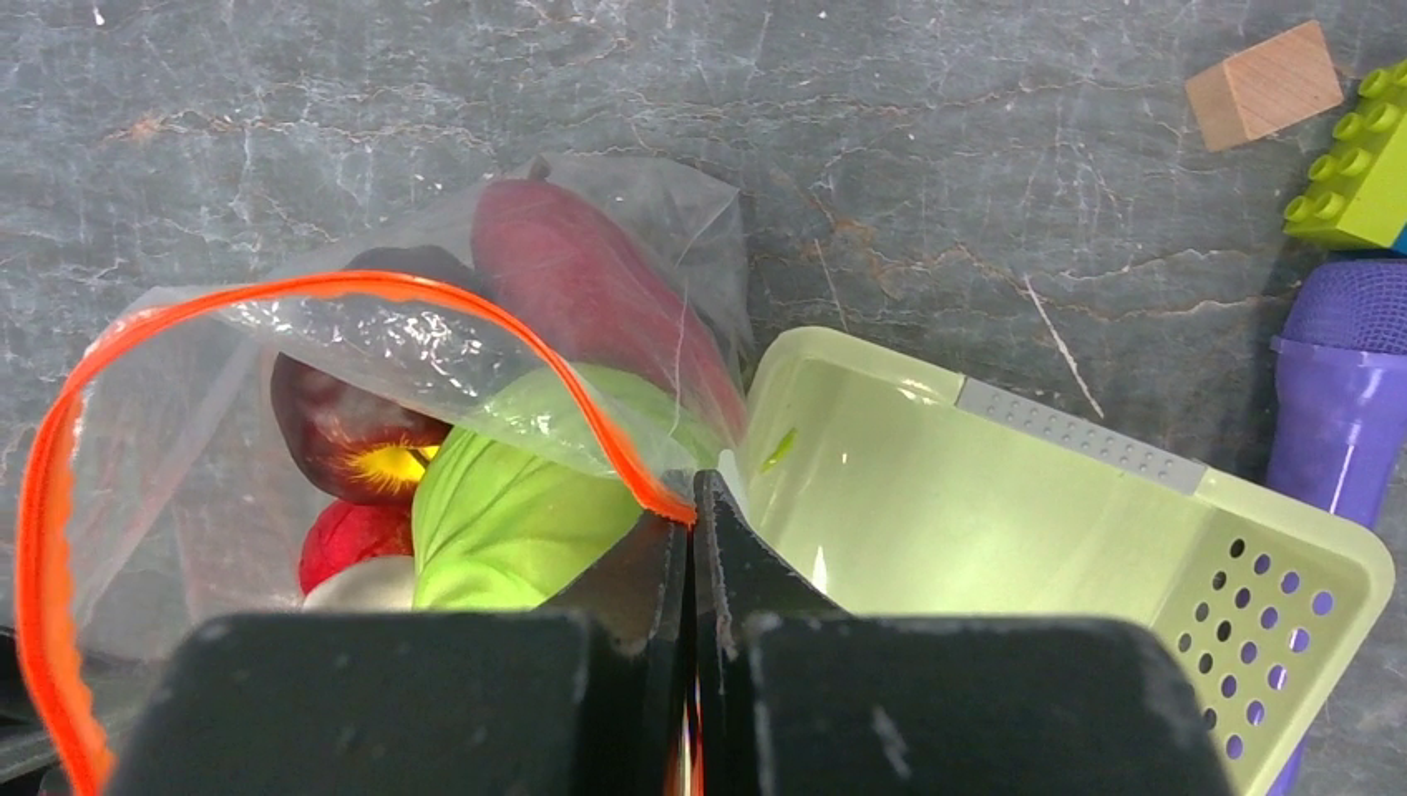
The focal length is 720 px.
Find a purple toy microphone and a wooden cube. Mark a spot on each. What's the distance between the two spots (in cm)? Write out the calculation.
Purple toy microphone: at (1341, 344), depth ≈ 25.1 cm
Wooden cube: at (1273, 83), depth ≈ 24.8 cm
Difference across the image ≈ 9.4 cm
Depth difference = 25.1 - 24.8 = 0.3 cm
Total distance = √(difference across the image² + depth difference²) = √(9.4² + 0.3²) = 9.4 cm
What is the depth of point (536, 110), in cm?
32.7
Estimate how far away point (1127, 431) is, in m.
0.305
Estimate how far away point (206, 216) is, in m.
0.370
